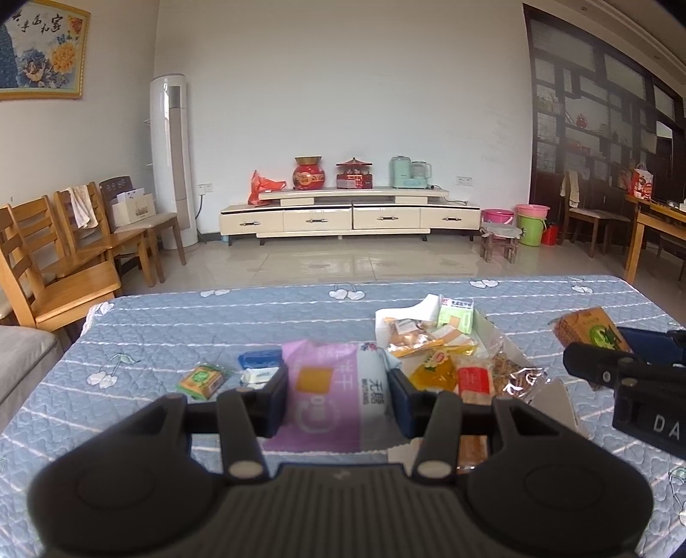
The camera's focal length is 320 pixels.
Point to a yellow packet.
[432, 369]
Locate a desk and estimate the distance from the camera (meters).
[172, 326], 0.53 m
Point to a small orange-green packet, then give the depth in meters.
[200, 379], 0.38 m
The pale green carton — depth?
Relative to the camera, the pale green carton sits at a depth of 0.48 m.
